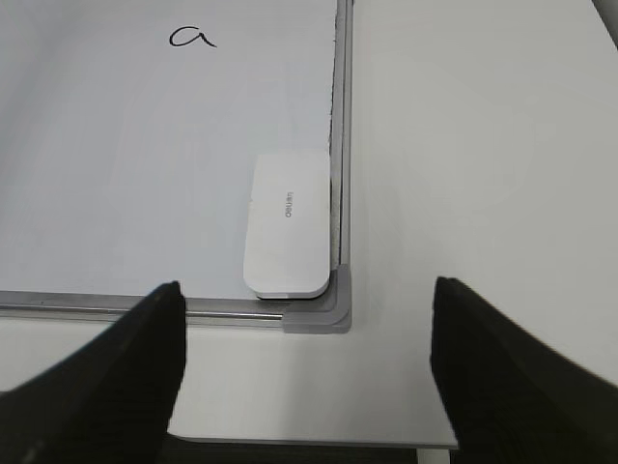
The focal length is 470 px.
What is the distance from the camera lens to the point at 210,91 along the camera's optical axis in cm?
47.6

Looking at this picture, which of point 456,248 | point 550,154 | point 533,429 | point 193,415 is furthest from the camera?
point 550,154

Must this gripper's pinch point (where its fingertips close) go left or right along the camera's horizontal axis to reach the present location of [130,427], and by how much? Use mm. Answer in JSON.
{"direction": "left", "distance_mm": 31}

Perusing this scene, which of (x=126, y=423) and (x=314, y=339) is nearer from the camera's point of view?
(x=126, y=423)

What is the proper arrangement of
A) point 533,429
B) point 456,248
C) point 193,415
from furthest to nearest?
point 456,248
point 193,415
point 533,429

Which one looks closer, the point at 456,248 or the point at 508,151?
the point at 456,248

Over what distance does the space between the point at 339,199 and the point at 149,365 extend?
30.9cm

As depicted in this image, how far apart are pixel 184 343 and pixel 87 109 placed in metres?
0.419

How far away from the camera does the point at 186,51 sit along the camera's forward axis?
1.678 ft

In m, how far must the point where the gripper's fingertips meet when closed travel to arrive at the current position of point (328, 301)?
0.219

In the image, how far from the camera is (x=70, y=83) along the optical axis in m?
0.491

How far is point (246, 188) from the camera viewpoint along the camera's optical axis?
40.6 centimetres

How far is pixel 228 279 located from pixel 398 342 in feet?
0.437

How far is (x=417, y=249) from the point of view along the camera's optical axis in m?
0.372

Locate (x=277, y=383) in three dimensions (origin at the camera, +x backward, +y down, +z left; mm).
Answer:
(-321, 114, 23)

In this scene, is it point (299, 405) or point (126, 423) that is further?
point (299, 405)

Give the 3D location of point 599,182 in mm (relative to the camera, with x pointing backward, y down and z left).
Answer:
(-399, -27, -240)

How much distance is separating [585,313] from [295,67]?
342mm

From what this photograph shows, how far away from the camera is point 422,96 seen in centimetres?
46.5

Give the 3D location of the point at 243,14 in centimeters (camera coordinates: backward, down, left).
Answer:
(-54.5, -22.9, 7.7)

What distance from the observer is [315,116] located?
0.449 m

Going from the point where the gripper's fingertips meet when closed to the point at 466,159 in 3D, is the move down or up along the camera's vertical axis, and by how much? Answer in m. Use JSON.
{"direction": "up", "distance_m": 0.074}

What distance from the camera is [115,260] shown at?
14.71 inches

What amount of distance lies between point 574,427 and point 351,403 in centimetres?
26.6

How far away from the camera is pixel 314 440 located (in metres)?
0.301

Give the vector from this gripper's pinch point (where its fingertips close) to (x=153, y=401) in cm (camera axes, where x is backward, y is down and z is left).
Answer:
(2.4, 1.3, 3.1)

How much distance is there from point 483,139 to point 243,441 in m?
0.317
